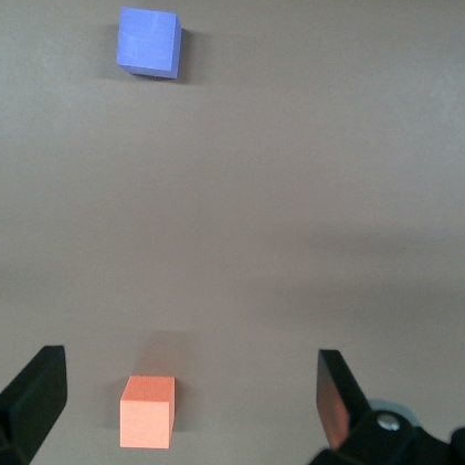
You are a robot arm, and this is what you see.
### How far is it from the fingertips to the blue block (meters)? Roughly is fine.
0.39

